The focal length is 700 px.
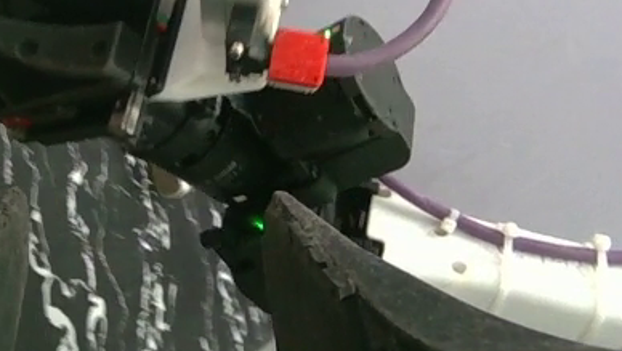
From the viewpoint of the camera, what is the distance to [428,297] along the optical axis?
95 millimetres

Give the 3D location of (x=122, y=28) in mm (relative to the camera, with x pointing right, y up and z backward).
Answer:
(-71, 56, -253)

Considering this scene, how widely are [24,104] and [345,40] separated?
14.0 centimetres

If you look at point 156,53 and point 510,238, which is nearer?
point 156,53

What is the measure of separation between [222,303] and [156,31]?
459 mm

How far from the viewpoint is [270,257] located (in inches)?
5.42

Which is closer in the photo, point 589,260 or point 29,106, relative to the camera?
point 29,106

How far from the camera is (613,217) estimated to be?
757 millimetres

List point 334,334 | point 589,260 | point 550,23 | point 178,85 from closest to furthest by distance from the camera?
point 334,334 < point 178,85 < point 589,260 < point 550,23

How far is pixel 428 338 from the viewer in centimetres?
7.4

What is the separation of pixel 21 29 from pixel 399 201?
0.217 m

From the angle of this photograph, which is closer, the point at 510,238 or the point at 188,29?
the point at 188,29

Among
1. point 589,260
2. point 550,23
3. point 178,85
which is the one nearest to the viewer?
point 178,85

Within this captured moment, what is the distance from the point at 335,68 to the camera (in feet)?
0.930

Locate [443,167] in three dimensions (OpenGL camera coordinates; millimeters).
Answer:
(136, 10, -797)

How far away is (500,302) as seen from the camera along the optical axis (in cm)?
36.0

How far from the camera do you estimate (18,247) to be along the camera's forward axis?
129 millimetres

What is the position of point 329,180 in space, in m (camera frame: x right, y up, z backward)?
(0.007, -0.002, -0.350)

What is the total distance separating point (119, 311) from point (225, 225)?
205 millimetres

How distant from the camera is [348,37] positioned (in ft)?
0.980

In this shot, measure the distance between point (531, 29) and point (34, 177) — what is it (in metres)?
0.530

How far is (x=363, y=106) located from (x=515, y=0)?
0.512 metres

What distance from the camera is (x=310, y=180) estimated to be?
34.7cm
